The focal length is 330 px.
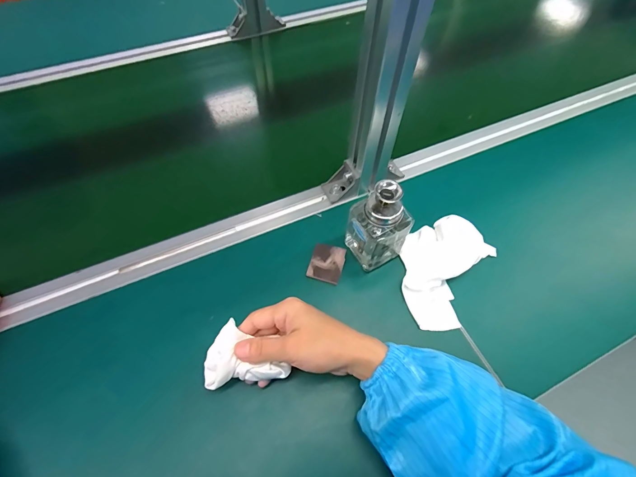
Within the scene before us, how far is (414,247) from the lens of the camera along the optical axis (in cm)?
40.0

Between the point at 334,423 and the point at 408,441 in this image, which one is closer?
the point at 408,441

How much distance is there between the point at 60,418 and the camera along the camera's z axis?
0.324 metres

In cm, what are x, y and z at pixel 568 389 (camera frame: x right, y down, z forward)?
(82.3, 49.5, 108.8)

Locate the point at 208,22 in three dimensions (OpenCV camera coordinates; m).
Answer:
(-0.353, -0.693, 1.062)

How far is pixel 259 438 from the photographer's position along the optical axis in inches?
12.79

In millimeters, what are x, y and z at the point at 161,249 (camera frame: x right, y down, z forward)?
(-193, 13, 409)

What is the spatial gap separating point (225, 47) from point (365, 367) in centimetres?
63.8

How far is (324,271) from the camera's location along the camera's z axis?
0.395 meters

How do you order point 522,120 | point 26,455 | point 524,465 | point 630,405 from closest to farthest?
point 524,465 → point 26,455 → point 522,120 → point 630,405

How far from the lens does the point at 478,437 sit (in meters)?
0.263

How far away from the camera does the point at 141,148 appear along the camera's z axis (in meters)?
0.529

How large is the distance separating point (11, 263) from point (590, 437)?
1.512 metres

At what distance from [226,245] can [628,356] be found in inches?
49.91

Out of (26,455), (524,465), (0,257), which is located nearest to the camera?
(524,465)

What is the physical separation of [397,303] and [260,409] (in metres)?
0.185

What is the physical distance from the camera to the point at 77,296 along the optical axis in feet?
1.245

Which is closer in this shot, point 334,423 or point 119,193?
point 334,423

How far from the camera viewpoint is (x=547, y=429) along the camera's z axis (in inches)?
10.67

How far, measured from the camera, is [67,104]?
54.4cm

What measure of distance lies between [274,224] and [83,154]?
0.342 metres

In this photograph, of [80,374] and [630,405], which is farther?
[630,405]

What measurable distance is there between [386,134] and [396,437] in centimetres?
30.2
